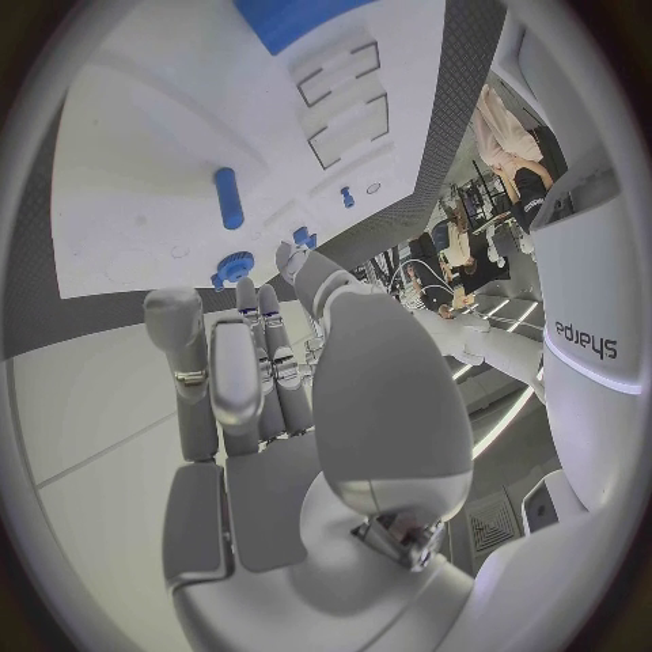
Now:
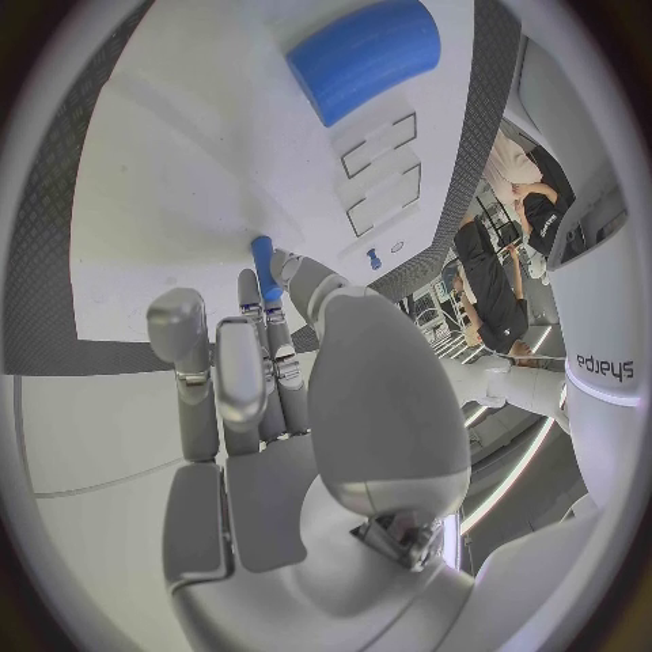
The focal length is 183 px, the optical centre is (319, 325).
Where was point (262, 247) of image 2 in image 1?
[226, 180]
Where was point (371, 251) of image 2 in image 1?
[344, 190]
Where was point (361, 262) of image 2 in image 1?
[334, 200]
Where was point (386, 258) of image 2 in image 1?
[361, 198]
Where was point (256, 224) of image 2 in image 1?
[218, 158]
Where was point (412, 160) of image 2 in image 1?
[377, 90]
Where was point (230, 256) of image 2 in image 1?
[194, 190]
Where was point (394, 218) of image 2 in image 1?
[366, 153]
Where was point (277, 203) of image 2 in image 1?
[237, 134]
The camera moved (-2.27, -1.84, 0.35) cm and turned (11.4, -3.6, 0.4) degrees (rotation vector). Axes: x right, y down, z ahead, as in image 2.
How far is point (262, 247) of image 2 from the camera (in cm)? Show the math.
In image 1: (226, 180)
Lens distortion: too large to triangulate
Depth ≈ 12.6 cm
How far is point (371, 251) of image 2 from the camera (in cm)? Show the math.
In image 1: (344, 190)
Lens distortion: too large to triangulate
Depth ≈ 22.0 cm
